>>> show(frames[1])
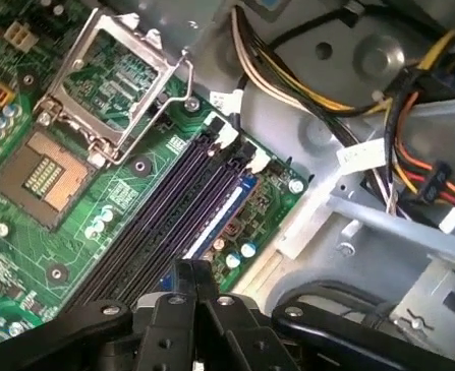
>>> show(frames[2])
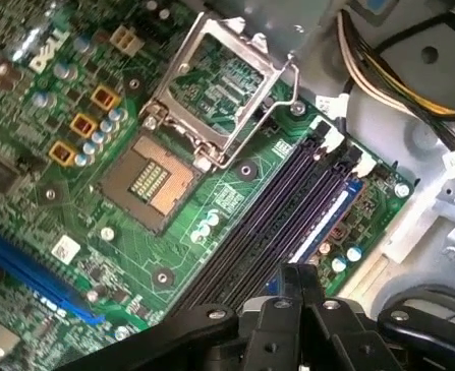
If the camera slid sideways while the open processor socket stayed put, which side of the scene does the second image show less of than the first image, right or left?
Right.
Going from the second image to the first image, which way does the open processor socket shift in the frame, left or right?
Left.
